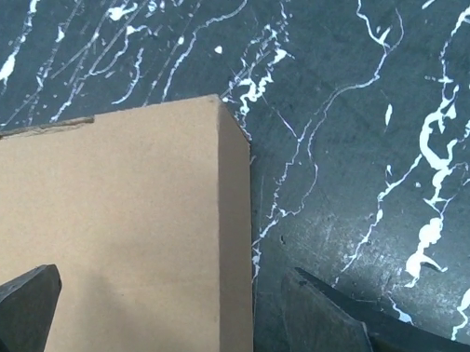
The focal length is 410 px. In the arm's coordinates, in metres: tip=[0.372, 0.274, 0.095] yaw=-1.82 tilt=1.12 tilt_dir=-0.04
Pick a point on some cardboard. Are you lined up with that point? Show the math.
Cardboard: pixel (106, 196)
Going straight down, the gripper lands at: (180, 277)
Error right in the picture ≈ -0.034 m
Error up in the picture ≈ 0.038 m
Picture right, in the arm's axes = (cos(yaw), sin(yaw)) = (cos(-1.82), sin(-1.82)) = (-0.247, -0.969)
Picture up, in the arm's axes = (-sin(yaw), cos(yaw)) = (0.969, -0.247)
Move = error right × picture right + error up × picture up = -0.034 × (-0.247, -0.969) + 0.038 × (0.969, -0.247) = (0.045, 0.024) m
New position = tip + move = (0.372, 0.274) + (0.045, 0.024) = (0.417, 0.298) m
Length of the move = √(0.045² + 0.024²) = 0.051 m
Lined up (within 0.02 m)? 0.051 ≥ 0.02, so no
